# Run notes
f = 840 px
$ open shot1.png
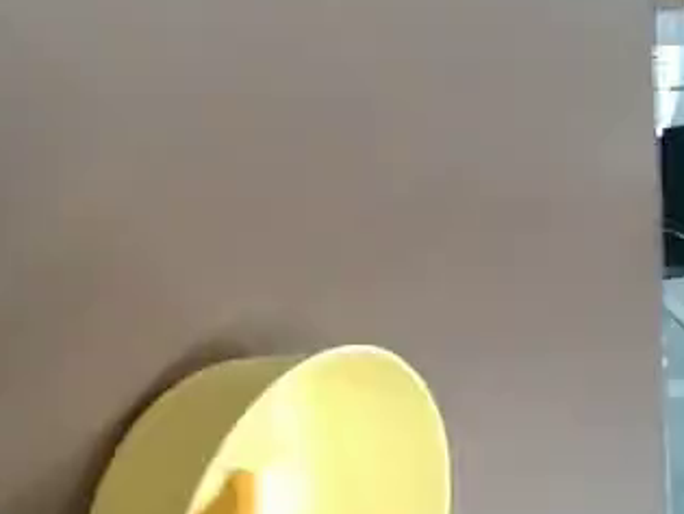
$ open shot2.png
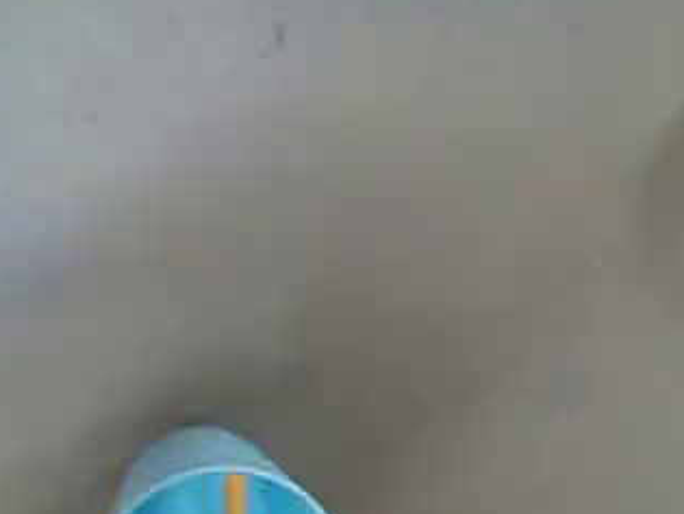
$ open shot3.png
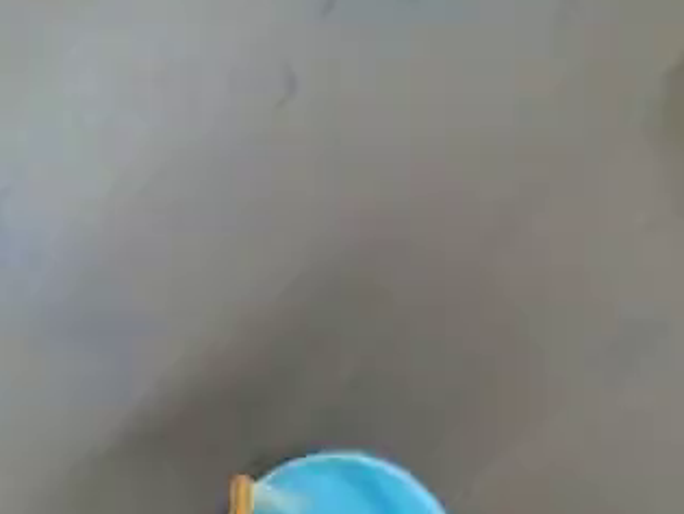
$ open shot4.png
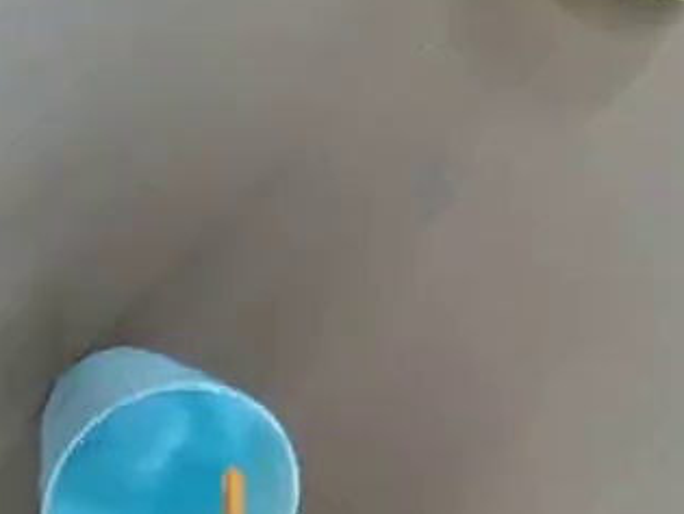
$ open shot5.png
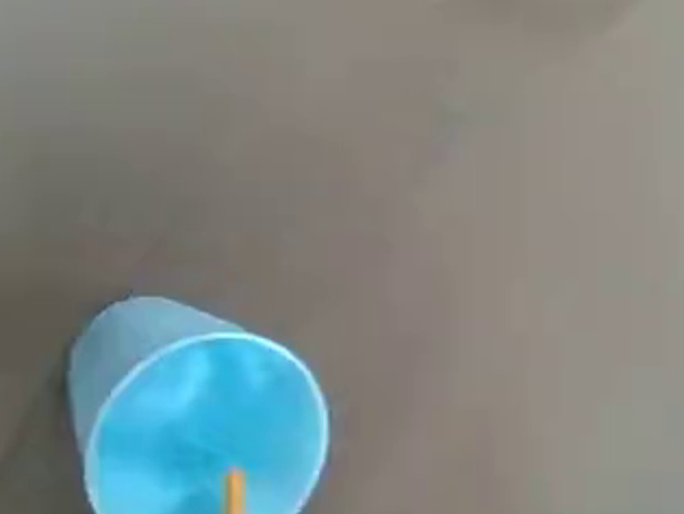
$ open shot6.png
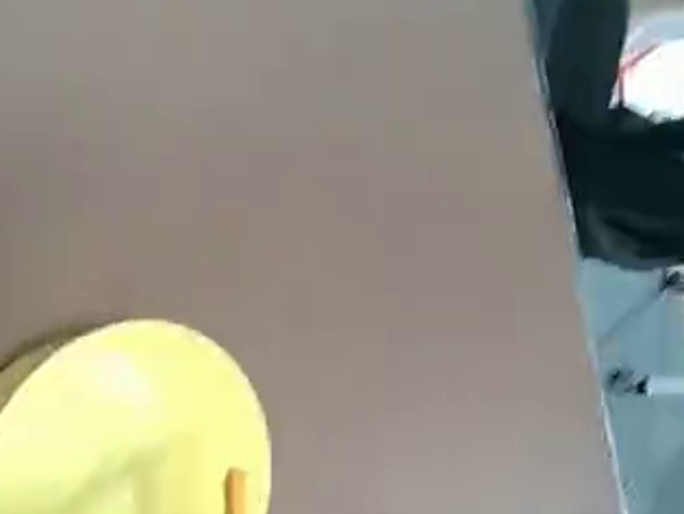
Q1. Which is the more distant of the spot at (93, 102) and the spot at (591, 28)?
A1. spot at (591, 28)

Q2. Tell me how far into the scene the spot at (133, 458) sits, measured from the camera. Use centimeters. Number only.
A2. 31.1

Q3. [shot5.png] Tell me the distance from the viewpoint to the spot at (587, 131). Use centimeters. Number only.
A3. 39.7

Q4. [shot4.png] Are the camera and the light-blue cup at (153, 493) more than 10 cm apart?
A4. yes

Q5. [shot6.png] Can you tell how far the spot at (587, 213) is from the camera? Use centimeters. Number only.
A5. 89.7

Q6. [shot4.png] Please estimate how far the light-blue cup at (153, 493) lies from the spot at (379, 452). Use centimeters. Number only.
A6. 10.2

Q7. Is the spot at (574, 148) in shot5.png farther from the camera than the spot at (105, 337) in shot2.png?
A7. yes

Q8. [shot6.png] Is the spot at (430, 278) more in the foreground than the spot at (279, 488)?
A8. no

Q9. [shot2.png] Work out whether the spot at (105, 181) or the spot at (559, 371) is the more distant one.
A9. spot at (559, 371)

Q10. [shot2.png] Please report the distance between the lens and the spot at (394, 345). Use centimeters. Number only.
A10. 33.2

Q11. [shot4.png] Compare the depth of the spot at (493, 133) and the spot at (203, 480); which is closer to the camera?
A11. spot at (203, 480)

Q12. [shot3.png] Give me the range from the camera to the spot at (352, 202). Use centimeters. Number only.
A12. 33.5

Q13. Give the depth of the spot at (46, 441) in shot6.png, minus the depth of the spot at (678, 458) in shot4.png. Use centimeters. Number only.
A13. -14.7

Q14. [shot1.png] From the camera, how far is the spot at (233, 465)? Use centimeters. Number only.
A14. 24.1

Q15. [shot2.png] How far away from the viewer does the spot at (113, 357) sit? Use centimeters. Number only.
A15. 30.6

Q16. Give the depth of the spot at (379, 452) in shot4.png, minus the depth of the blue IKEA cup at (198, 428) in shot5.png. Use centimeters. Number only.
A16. 4.8

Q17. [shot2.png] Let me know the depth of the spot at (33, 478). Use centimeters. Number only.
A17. 30.2

